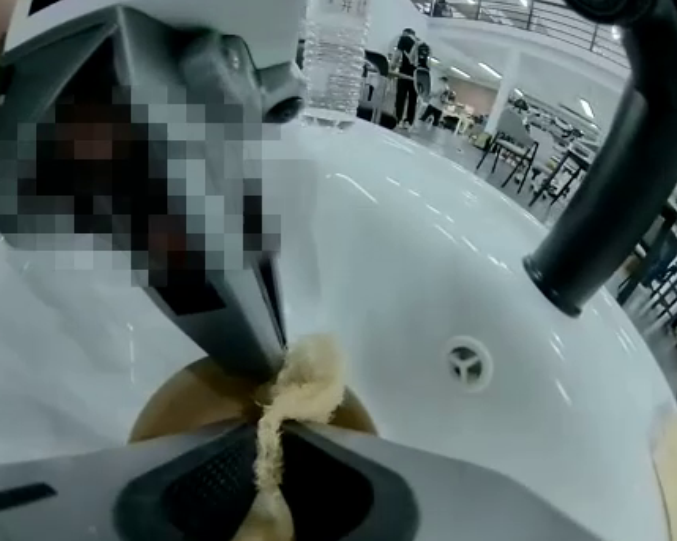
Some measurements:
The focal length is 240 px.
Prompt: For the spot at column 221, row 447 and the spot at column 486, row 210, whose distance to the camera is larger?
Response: the spot at column 486, row 210

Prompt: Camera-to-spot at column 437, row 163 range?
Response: 21.6 centimeters

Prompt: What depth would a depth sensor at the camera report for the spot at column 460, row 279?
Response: 13.1 centimeters

